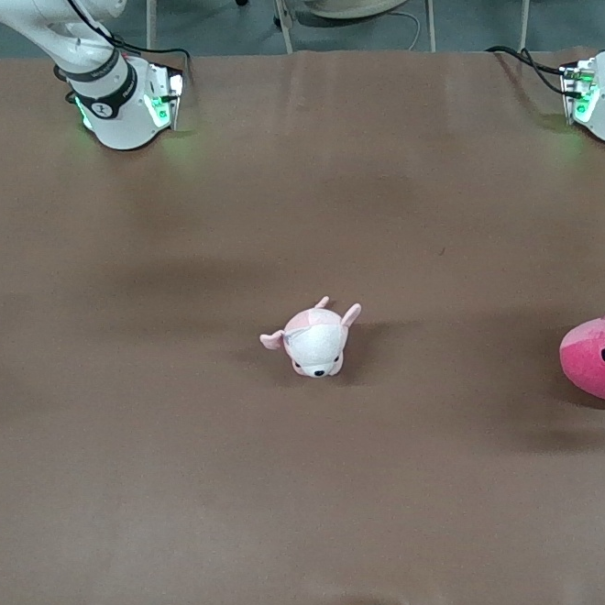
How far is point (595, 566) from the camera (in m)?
0.99
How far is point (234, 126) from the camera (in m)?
1.31
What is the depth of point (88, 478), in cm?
105.4
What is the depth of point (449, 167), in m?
1.26
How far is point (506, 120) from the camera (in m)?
1.31
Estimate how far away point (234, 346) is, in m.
1.14
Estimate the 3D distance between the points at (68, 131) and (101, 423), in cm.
65.6
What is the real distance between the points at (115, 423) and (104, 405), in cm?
4.3
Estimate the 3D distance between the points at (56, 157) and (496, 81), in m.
0.97
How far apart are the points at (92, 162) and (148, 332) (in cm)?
42.3
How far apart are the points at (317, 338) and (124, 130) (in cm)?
67.1
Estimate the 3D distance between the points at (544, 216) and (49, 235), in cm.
100.1
